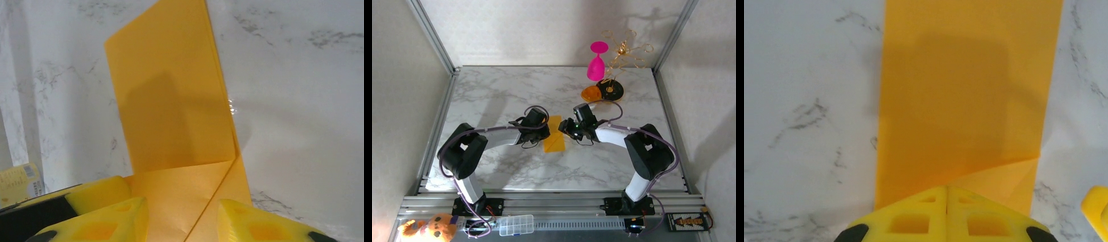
Along the line the hand is pointing, how far ahead of the fingertips does the paper @ column 964, row 81 lie, in millimeters? Roughly is fine. Answer: 41 mm.
Which horizontal and vertical shift centers the end effector on the paper @ column 964, row 81, in millimeters? Roughly is fine. Answer: Right: 8 mm / up: 33 mm.
